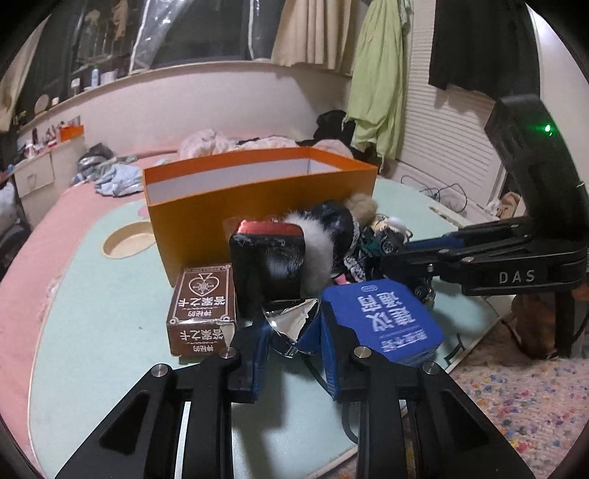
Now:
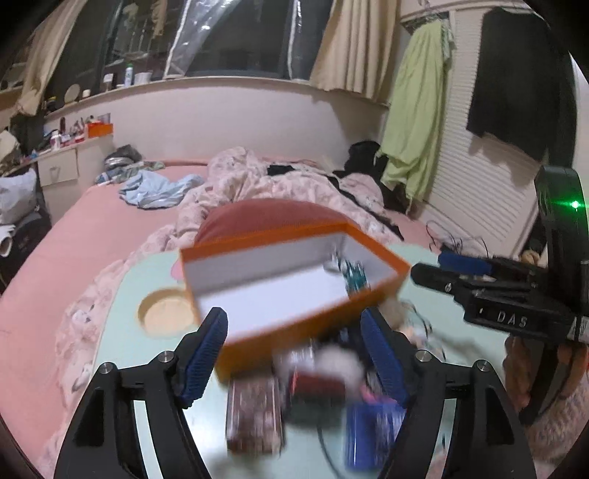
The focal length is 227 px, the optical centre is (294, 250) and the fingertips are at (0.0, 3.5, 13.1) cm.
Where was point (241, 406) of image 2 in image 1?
[188, 292]
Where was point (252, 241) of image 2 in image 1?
[212, 161]
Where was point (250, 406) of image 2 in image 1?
[199, 290]
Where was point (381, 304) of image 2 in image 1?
[348, 199]
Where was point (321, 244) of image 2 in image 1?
[285, 167]
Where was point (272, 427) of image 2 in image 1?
[223, 306]
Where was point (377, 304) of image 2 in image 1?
[343, 199]
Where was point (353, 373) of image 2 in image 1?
[317, 236]
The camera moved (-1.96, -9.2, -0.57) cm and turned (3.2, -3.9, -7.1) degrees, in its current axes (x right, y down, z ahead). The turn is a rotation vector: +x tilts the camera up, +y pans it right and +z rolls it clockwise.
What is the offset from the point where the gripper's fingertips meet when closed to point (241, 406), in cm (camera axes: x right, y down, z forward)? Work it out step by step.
Same point in image 1: (188, 292)
Lens distortion: too large to triangulate
Depth ≈ 13.7 cm
Right of the camera ≈ -4.0 cm
Down from the camera ≈ 11.7 cm
From the fingertips = (right, down, depth) - fingertips = (-4.0, 11.7, 13.7) - (0.0, 3.5, 13.1) = (-4.0, 8.2, 0.6) cm
Is that point where the fingertips would close? no
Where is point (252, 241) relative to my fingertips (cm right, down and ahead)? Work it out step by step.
Same point in image 1: (212, 161)
Lens distortion: too large to triangulate
Depth ≈ 26.3 cm
Right of the camera = (x - centre x) · depth / focal length = (252 - 294) · 26.3 / 227 = -4.9 cm
Down from the camera = (y - centre y) · depth / focal length = (241 - 250) · 26.3 / 227 = -1.0 cm
From the fingertips = (right, down, depth) - fingertips = (-4.9, -1.0, 26.3) - (0.0, 3.5, 13.1) = (-4.9, -4.5, 13.2) cm
Is that point where the fingertips would close? no
